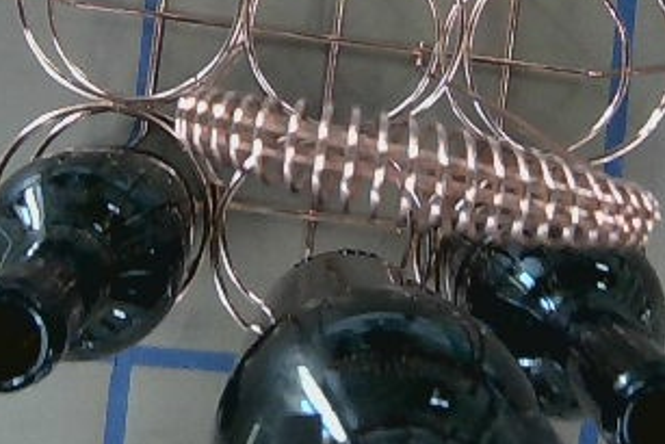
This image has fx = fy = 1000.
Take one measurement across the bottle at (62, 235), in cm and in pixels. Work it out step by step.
True size ≈ 6.9 cm
Opposite edges: (34, 161), (107, 353)
Size in pixels = √((107 - 34)² + (353 - 161)²) = 205 px
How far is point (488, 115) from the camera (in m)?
0.504
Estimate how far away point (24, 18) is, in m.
0.490
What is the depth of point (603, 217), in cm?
19.1
